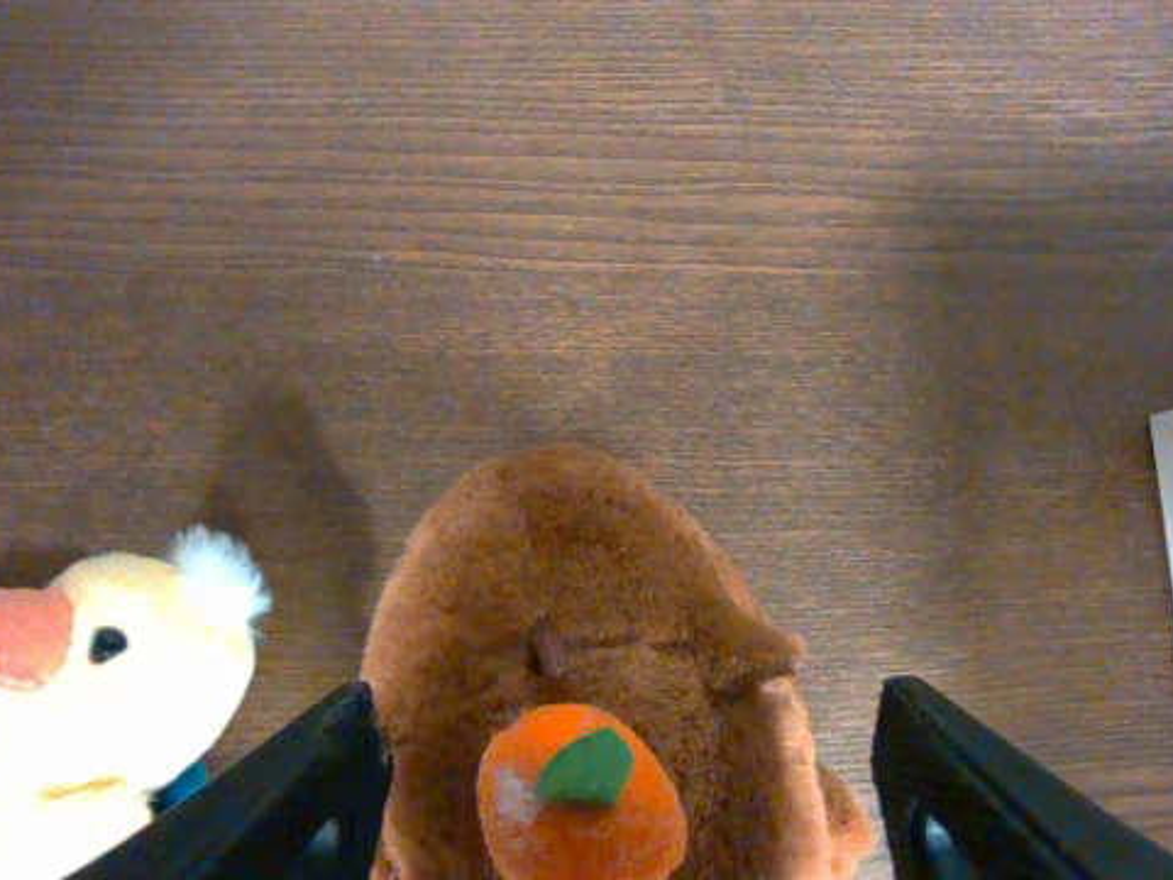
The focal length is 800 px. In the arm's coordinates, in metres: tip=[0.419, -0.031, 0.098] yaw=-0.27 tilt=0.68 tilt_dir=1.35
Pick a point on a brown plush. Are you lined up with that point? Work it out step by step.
Brown plush: at (568, 597)
Where the gripper would land if it went straight down: (629, 723)
Offset right in the image ≈ -0.009 m
Offset up in the image ≈ 0.015 m
Image right, in the arm's axes = (cos(yaw), sin(yaw)) = (cos(-0.27), sin(-0.27)) = (0.964, -0.267)
Image up, in the arm's axes = (-sin(yaw), cos(yaw)) = (0.267, 0.964)
Move = offset right * image right + offset up * image up = -0.009 * (0.964, -0.267) + 0.015 * (0.267, 0.964) = (-0.005, 0.017) m
Target = tip + move = (0.419, -0.031) + (-0.005, 0.017) = (0.414, -0.014) m
Distance to move = sqrt((-0.005)^2 + 0.017^2) = 0.018 m
Lined up (within 0.02 m)? 0.018 < 0.02, so yes
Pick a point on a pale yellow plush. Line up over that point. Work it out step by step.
Pale yellow plush: at (89, 671)
Where the gripper would land if it went straight down: (629, 723)
Offset right in the image ≈ -0.111 m
Offset up in the image ≈ 0.000 m
Image right, in the arm's axes = (cos(yaw), sin(yaw)) = (cos(-0.27), sin(-0.27)) = (0.964, -0.267)
Image up, in the arm's axes = (-sin(yaw), cos(yaw)) = (0.267, 0.964)
Move = offset right * image right + offset up * image up = -0.111 * (0.964, -0.267) + 0.000 * (0.267, 0.964) = (-0.107, 0.030) m
Target = tip + move = (0.419, -0.031) + (-0.107, 0.030) = (0.312, -0.001) m
Distance to move = sqrt((-0.107)^2 + 0.030^2) = 0.111 m
Lined up already (within 0.02 m)? 0.111 >= 0.02, so no
